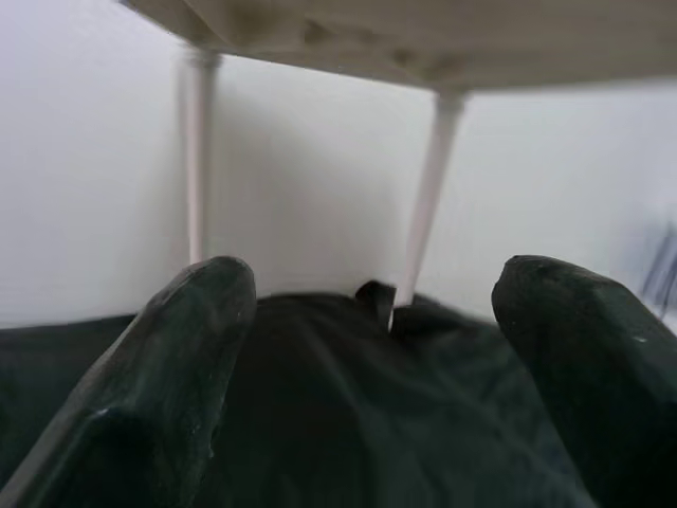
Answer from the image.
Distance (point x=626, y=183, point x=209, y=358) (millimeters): 961
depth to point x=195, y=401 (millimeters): 66
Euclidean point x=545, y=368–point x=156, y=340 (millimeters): 69
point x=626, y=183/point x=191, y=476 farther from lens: point x=626, y=183
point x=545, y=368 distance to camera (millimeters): 81
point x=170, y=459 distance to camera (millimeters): 61
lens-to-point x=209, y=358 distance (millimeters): 71
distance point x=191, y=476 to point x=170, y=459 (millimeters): 9
